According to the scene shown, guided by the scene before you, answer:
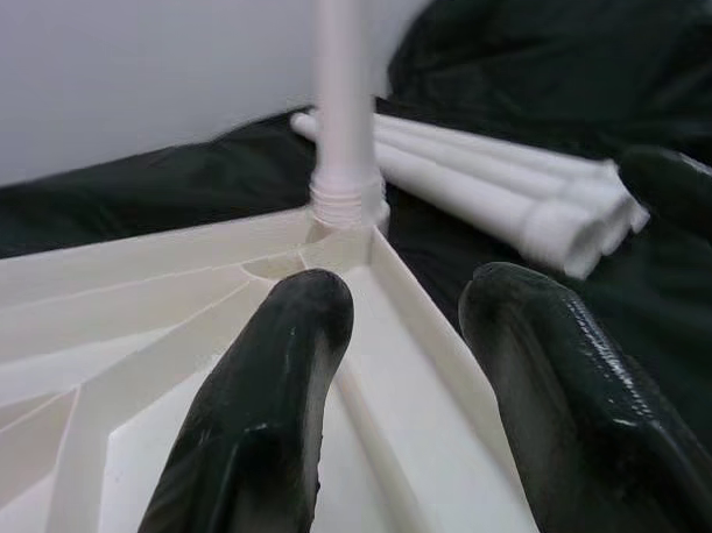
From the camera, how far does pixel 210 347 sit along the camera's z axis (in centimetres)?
24.2

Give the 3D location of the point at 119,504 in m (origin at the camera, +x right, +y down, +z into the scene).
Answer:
(-0.089, 0.090, 0.180)

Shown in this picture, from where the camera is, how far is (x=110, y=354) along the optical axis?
0.241 metres

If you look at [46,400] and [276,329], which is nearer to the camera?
[276,329]

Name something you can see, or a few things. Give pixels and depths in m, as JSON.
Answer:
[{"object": "standing leg", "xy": [337, 87], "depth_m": 0.263}]

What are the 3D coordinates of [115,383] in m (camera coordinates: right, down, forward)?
(-0.114, 0.055, 0.226)

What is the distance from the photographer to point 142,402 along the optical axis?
8.60 inches

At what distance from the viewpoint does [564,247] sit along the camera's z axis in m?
0.286

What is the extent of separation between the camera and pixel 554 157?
38.4 cm

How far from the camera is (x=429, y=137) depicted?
0.460 metres

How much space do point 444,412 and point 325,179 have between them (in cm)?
15.3

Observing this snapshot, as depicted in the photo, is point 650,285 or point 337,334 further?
point 650,285

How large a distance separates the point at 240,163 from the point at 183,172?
5.7 centimetres

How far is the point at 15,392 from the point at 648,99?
24.73 inches

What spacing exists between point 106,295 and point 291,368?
0.232 meters

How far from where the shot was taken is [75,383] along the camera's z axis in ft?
0.752

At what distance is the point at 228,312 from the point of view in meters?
0.255

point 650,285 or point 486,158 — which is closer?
point 650,285
